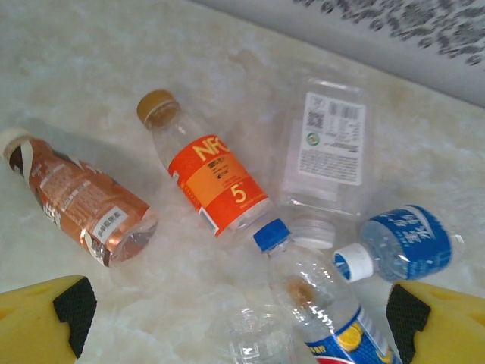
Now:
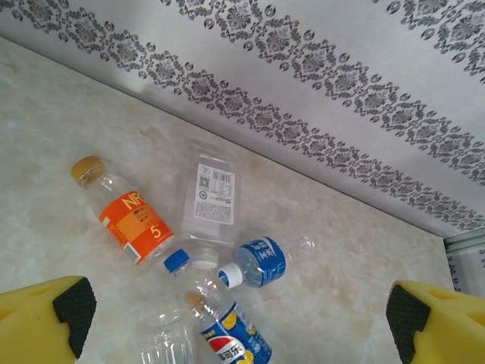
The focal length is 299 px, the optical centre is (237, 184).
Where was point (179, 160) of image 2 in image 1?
[281, 92]
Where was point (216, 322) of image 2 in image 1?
[329, 335]
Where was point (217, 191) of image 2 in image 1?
[335, 133]
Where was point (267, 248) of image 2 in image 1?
[418, 225]
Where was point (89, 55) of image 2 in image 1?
out of view
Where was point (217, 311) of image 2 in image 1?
[331, 318]
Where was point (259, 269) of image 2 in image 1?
[403, 257]
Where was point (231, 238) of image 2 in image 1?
[356, 206]
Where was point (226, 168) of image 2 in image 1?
[352, 98]
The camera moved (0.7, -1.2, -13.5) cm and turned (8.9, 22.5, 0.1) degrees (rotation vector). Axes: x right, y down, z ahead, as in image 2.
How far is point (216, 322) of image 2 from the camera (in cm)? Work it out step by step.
In image 1: (329, 335)
Lens distortion: small
With the camera's turn undone = (329, 335) rotated by (-8.9, -22.5, -0.1) degrees = (212, 391)
Disparity in y = 391 - 322 = 69 px
Pixels from centre = 391 - 184 = 207 px
Depth = (focal length * move down - pixels from centre * move ahead) / disparity = (299 * (-1.2) - 207 * (-13.5)) / 69 = (-358.8 - (-2794.5)) / 69 = 2435.7 / 69 = 35.3 cm
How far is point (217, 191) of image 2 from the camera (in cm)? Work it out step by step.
In image 1: (335, 133)
Lens distortion: small
With the camera's turn undone = (335, 133) rotated by (-8.9, -22.5, -0.1) degrees = (213, 182)
Disparity in y = 182 - 191 = -9 px, too small to triangulate
Estimated depth ≈ 43.4 cm
